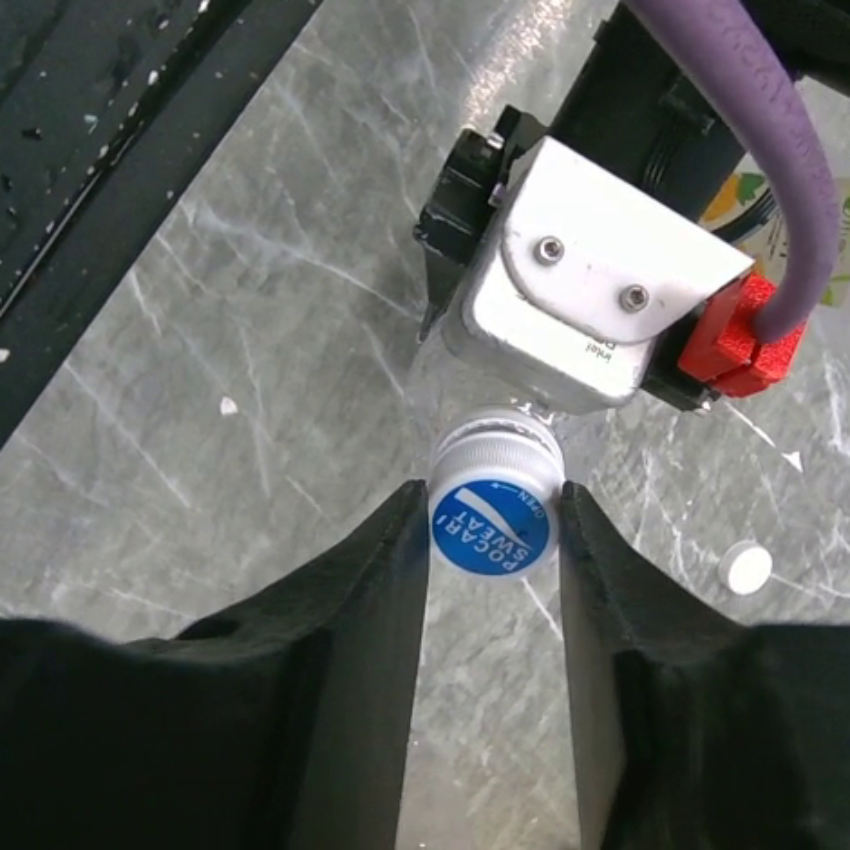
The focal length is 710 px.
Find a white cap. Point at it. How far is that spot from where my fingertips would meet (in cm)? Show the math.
Where the fingertips would meet: at (492, 500), depth ≈ 14.9 cm
White cap: at (498, 465), depth ≈ 14.2 cm
Ahead = object depth - fingertip depth = 14.2 - 14.9 = -0.7 cm
Right of the fingertips ≈ 0.1 cm
Down from the fingertips ≈ -0.8 cm
Distance = sqrt(ahead^2 + right^2 + down^2) = sqrt((-0.7)^2 + 0.1^2 + (-0.8)^2) = 1.1 cm
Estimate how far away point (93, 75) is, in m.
0.301
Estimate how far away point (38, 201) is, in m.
0.307
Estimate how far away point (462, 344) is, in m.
0.150
